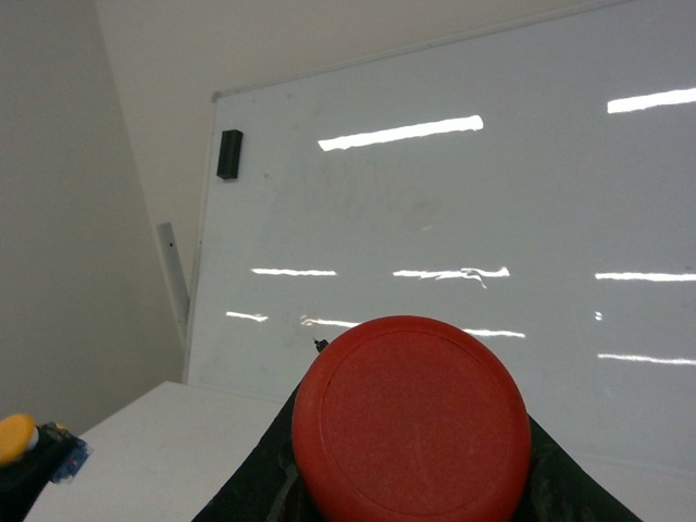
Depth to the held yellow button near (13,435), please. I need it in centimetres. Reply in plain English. Roughly 35.2 centimetres from the viewpoint.
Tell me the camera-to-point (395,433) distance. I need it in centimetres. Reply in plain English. Approximately 6.6 centimetres.
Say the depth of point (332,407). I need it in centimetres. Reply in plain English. I'd estimate 6.8 centimetres.
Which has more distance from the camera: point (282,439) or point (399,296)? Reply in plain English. Farther: point (399,296)
